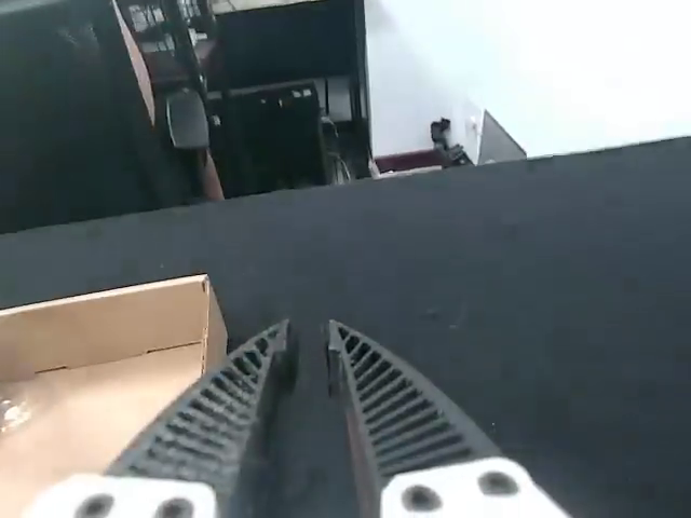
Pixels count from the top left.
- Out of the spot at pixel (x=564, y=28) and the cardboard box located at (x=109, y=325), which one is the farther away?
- the spot at pixel (x=564, y=28)
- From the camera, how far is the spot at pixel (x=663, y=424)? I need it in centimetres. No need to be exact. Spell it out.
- twenty-three centimetres
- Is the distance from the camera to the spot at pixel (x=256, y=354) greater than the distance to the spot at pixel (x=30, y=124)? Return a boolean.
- false
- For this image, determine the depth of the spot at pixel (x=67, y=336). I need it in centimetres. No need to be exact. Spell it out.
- twenty-eight centimetres
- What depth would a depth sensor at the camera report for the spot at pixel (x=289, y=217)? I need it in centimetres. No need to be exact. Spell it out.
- thirty-seven centimetres
